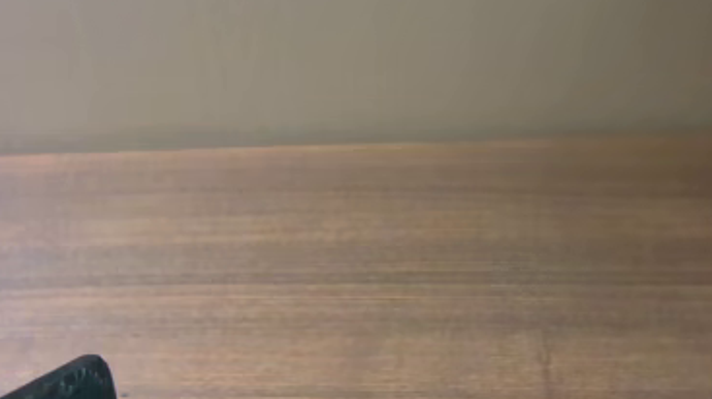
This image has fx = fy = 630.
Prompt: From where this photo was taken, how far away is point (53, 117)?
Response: 0.674 meters.

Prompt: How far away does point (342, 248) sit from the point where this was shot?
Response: 0.471 meters.

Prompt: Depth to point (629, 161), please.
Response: 0.546 meters.

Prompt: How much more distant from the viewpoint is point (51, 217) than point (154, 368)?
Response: 0.173 meters.

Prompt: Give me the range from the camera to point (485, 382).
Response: 0.341 meters.

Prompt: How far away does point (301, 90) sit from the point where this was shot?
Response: 0.634 meters.

